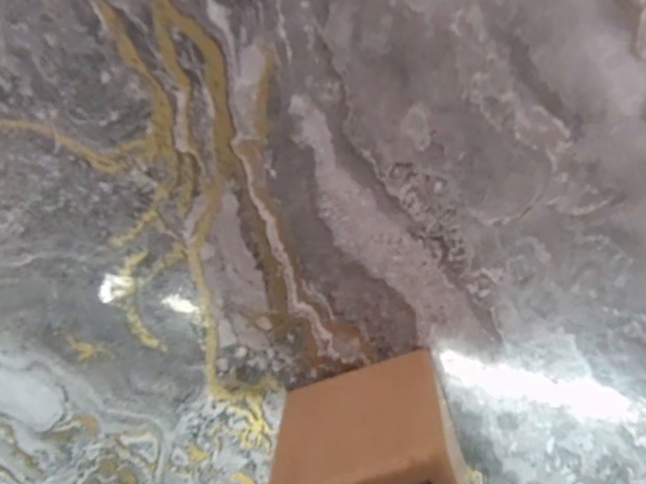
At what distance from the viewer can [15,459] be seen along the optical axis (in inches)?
5.29

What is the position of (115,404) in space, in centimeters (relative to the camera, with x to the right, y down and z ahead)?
(-3.8, 2.9, 12.9)

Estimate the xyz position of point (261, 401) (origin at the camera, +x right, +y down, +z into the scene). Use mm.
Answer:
(-11, 29, 127)

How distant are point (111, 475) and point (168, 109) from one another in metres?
0.071

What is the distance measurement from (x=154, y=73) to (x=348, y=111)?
32mm

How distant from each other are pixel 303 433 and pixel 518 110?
6.4 cm

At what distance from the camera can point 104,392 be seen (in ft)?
0.420

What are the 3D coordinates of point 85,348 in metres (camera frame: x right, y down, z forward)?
(-0.043, 0.019, 0.125)

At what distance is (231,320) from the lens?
4.77 inches

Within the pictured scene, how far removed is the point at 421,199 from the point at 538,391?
45 mm

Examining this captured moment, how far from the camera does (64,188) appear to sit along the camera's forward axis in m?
0.115

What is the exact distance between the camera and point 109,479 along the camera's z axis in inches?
5.31

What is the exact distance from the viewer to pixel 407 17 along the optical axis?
0.101 meters

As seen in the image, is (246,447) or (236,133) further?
(246,447)

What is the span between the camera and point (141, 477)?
0.440 feet

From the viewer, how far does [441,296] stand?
0.382 ft

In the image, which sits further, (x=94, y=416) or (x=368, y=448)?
(x=94, y=416)

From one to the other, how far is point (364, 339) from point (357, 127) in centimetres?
3.8

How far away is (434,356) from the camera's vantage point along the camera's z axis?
12.1 cm
